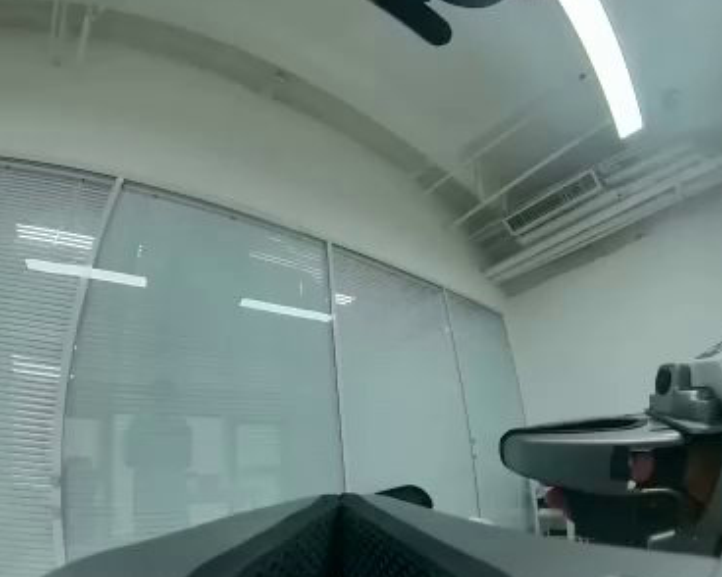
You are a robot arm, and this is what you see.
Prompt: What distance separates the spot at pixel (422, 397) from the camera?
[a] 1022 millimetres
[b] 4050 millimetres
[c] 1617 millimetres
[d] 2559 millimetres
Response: c

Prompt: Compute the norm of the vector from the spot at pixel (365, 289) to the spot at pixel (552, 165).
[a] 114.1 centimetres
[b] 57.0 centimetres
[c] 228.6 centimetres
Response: c

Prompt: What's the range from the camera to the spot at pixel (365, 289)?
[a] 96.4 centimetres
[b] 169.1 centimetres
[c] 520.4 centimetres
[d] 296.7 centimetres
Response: b

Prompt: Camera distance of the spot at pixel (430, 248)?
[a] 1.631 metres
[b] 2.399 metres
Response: b

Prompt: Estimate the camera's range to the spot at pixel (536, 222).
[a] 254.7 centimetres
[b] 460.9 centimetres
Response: a

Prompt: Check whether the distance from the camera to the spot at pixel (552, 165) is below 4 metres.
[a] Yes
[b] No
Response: a

